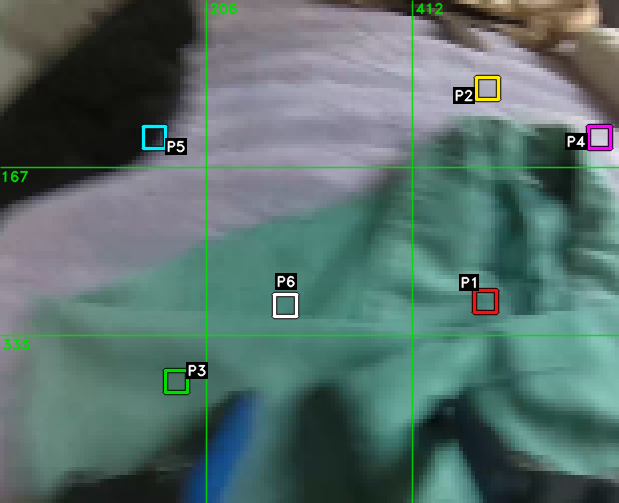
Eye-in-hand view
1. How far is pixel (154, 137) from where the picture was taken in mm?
224mm
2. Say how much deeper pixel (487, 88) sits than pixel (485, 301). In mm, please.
126mm
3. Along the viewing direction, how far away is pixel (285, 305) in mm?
139mm
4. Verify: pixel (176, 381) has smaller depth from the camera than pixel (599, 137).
yep
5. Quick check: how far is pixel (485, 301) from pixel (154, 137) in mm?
241mm
